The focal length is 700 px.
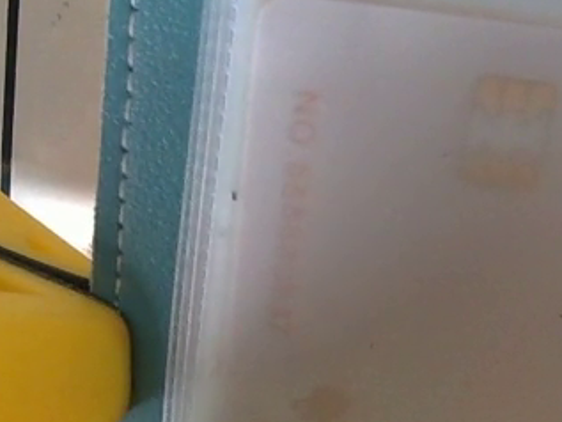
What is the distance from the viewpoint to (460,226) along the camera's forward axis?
2.95 inches

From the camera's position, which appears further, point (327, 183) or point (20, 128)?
point (20, 128)

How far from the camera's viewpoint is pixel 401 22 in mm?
71

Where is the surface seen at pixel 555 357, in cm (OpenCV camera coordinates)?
(3.2, 1.7, 7.9)

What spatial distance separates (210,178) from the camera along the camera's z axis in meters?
0.07

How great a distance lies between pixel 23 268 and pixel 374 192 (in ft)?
0.14

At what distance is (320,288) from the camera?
0.250 feet

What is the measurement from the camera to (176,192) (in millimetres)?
79

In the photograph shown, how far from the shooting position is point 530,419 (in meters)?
0.08

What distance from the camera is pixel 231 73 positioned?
7.2cm

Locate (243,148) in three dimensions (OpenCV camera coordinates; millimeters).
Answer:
(-4, -6, 73)

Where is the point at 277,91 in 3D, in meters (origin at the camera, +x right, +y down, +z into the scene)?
(0.000, -0.012, 0.072)

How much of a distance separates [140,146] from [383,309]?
0.03 meters

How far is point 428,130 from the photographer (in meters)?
0.07

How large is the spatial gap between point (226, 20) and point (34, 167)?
0.340 ft

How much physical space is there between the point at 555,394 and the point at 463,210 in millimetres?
26

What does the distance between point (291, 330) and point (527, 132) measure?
1.28 inches

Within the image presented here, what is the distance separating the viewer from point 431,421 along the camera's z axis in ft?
0.27

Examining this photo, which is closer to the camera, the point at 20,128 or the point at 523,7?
the point at 523,7
